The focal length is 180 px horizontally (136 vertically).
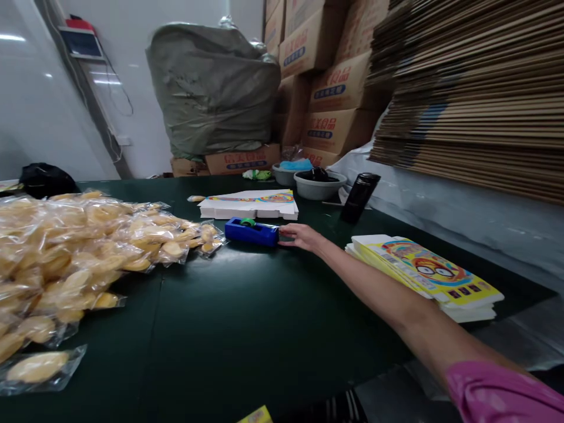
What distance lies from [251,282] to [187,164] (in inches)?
54.27

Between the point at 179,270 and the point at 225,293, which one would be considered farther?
the point at 179,270

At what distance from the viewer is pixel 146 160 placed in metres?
1.687

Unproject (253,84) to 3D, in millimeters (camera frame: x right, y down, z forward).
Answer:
(-136, -777, 837)

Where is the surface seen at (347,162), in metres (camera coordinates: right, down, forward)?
(0.296, -0.297, 0.898)

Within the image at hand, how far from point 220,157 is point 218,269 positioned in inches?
36.65

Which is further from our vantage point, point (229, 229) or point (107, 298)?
point (229, 229)

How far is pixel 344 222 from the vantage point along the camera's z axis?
0.688 m

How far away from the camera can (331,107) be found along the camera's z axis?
2.934ft

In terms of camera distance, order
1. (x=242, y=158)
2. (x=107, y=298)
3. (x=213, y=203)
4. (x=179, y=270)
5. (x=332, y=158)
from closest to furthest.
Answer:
(x=107, y=298) → (x=179, y=270) → (x=213, y=203) → (x=332, y=158) → (x=242, y=158)

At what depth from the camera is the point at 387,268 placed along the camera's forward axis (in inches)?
15.89

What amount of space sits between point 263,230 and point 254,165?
2.668 feet

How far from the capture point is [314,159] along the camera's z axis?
105.9 cm

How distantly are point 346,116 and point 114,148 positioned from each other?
189.7 cm

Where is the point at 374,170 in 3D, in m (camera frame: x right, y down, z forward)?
(0.361, -0.215, 0.784)

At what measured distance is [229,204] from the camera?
25.73 inches

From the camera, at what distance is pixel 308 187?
0.817 metres

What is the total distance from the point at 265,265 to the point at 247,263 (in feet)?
0.150

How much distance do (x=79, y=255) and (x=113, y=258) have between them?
6.5 centimetres

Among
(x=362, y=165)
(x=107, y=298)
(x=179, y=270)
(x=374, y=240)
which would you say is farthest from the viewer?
(x=362, y=165)

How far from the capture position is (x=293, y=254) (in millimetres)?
484

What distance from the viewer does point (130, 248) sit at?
35.8cm

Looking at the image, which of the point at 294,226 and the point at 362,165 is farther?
the point at 362,165
